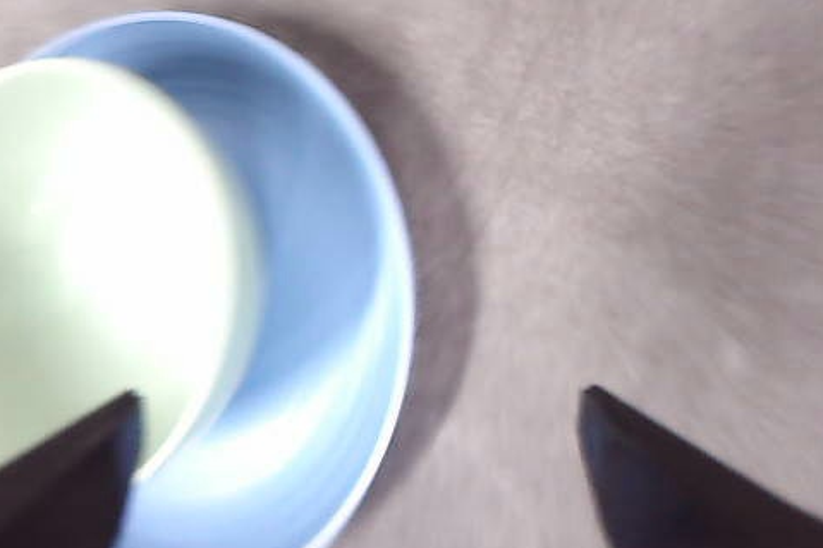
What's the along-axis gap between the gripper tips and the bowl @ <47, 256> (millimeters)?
Approximately 139 millimeters
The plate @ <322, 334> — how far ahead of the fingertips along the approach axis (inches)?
Approximately 4.2 inches
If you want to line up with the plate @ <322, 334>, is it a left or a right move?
Left
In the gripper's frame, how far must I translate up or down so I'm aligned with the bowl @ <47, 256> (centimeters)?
3.3 centimeters down
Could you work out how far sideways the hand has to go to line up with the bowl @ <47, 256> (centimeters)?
10.8 centimeters left
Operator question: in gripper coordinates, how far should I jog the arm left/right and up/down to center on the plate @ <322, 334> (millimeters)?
13 millimeters left / 44 millimeters down
